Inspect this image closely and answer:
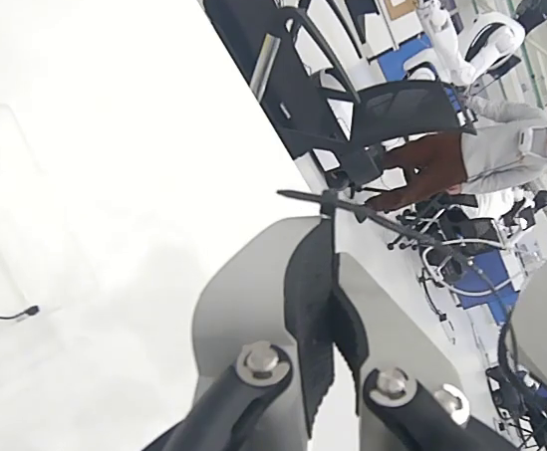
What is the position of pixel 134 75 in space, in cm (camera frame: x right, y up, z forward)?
(-11.1, 12.1, 40.3)

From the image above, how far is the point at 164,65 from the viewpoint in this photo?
45.2 centimetres

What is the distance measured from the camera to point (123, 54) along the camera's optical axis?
1.313ft

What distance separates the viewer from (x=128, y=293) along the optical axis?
0.299 m

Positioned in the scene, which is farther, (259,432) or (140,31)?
(140,31)

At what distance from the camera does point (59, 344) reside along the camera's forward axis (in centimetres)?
24.4

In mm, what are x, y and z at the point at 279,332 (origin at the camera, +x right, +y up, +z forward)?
(1, -20, 91)

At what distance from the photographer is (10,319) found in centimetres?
22.8

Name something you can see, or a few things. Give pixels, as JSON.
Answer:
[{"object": "black zip tie", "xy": [369, 216]}]

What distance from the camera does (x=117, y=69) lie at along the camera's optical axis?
38.4cm

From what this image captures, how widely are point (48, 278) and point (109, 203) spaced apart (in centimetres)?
7.6

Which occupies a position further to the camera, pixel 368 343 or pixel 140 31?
pixel 140 31

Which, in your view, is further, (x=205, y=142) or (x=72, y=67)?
(x=205, y=142)

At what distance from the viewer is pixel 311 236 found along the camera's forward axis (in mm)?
114

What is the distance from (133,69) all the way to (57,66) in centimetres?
8.4

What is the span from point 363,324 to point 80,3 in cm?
37.0

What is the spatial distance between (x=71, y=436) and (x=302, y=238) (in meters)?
0.184

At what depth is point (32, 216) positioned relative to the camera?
0.862ft
